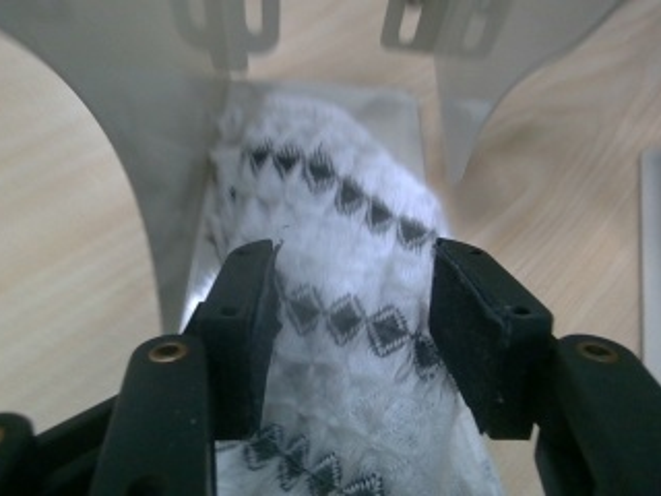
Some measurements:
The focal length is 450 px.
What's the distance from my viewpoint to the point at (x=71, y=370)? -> Approximately 129 mm.
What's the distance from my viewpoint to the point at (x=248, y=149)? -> Approximately 167 mm.
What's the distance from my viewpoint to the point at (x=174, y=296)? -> Approximately 129 mm.
